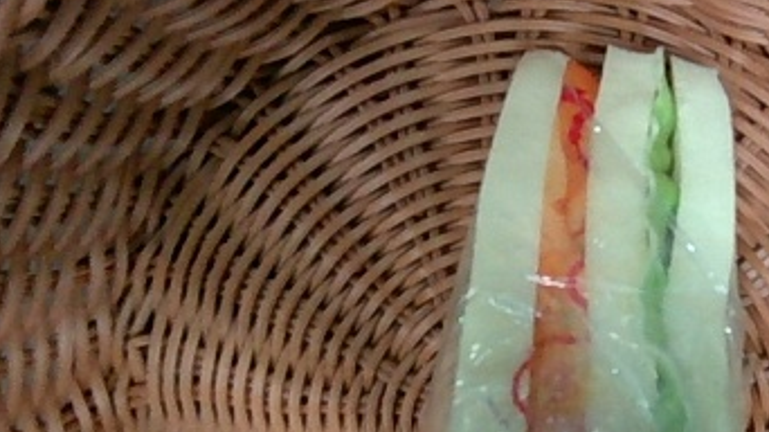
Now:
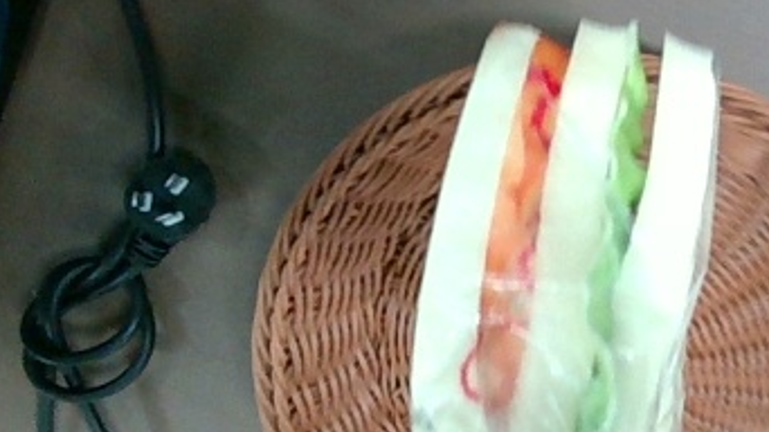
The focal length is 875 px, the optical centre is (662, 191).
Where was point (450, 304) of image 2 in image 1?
moved
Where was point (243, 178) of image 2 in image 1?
out of view
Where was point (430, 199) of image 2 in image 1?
[352, 22]
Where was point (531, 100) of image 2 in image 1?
moved
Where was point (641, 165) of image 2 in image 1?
moved
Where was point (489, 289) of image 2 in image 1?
moved
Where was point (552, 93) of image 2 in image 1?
moved
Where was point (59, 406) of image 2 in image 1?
out of view
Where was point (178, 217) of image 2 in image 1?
out of view
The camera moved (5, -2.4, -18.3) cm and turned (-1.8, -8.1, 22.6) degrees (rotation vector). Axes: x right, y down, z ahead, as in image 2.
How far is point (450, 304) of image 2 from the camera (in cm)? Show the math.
In image 1: it moved, so can't triangulate
Estimated depth ~ 13.5 cm
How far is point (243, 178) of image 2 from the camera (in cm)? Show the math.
In image 1: out of view, so can't triangulate
Estimated depth ~ 40.9 cm
